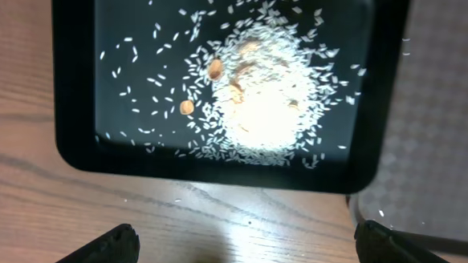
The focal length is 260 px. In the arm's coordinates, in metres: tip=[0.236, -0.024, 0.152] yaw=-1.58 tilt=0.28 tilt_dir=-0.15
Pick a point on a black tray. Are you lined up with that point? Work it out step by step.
Black tray: at (360, 30)
Where the gripper would land: (236, 149)
Gap right in the picture ≈ 0.113 m
Gap up in the picture ≈ 0.112 m
Picture right, in the arm's axes = (cos(yaw), sin(yaw)) = (cos(-1.58), sin(-1.58)) = (-0.009, -1.000)
Picture up, in the arm's axes = (-sin(yaw), cos(yaw)) = (1.000, -0.009)
Move = gap right · picture right + gap up · picture up = 0.113 · (-0.009, -1.000) + 0.112 · (1.000, -0.009) = (0.111, -0.114) m
Target = tip + move = (0.236, -0.024) + (0.111, -0.114) = (0.347, -0.138) m
Distance to move = √(0.111² + (-0.114)²) = 0.159 m
Lined up (within 0.02 m)? 0.159 ≥ 0.02, so no
